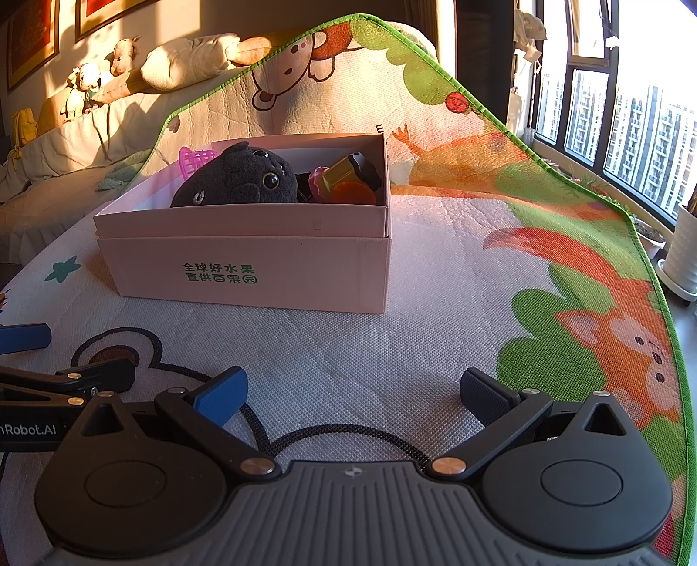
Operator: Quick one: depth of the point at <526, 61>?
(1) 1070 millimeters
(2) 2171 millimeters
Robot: 1
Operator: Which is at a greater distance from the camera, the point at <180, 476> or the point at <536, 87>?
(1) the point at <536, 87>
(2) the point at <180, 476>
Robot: 1
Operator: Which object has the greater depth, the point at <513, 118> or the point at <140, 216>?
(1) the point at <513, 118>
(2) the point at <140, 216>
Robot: 1
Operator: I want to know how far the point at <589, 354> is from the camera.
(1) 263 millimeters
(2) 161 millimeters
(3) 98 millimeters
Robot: 2
